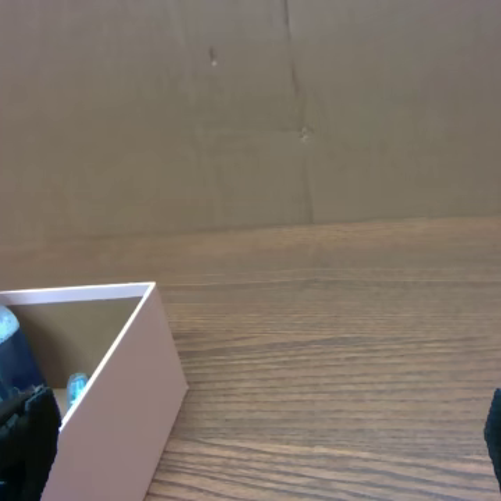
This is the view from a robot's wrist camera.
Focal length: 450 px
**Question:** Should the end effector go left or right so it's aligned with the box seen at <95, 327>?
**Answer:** Left

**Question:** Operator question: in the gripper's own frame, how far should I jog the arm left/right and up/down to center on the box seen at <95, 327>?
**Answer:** 13.7 cm to the left / 13.5 cm down

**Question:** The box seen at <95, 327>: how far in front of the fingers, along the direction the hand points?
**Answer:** 22.7 cm

